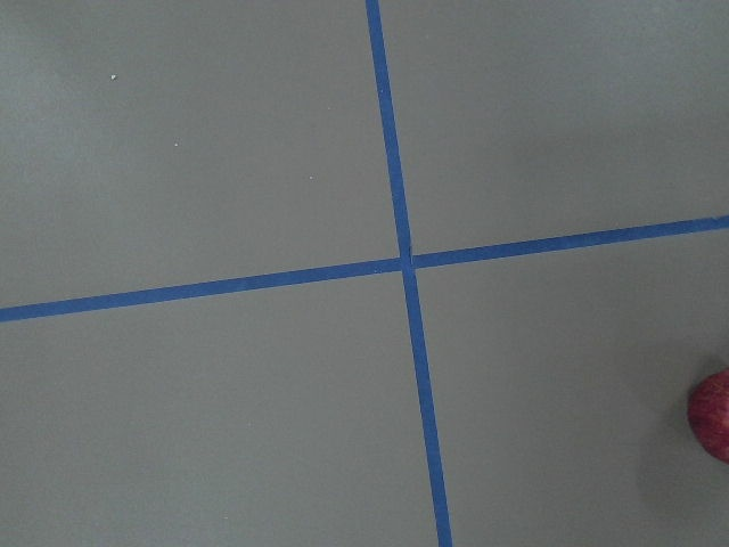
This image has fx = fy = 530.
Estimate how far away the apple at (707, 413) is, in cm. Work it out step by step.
True size ≈ 5.4 cm
Endpoints: (707, 376), (707, 452)
Apparent size = 452 - 376 = 76 px
Distance from the camera = focal length × true size / apparent size = 530 × 5.4 / 76 = 37.7 cm
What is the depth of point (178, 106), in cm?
40.2
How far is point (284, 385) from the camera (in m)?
0.392
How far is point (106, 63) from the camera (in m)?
0.403
